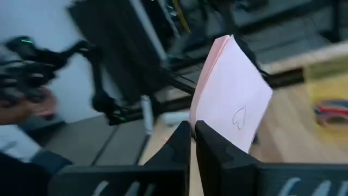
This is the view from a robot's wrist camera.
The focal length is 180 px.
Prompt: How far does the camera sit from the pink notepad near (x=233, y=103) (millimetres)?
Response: 134

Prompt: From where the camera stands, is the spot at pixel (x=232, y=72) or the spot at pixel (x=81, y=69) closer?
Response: spot at pixel (x=232, y=72)

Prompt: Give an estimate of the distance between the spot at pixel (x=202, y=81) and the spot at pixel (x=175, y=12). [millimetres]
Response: 3618

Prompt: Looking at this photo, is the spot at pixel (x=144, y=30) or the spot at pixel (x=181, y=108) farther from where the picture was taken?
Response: spot at pixel (x=144, y=30)

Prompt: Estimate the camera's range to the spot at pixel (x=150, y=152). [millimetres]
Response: 575

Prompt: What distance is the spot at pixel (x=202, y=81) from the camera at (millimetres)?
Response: 116

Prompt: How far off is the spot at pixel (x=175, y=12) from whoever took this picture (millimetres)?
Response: 3351

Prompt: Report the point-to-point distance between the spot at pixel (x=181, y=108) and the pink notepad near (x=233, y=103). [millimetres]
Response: 563

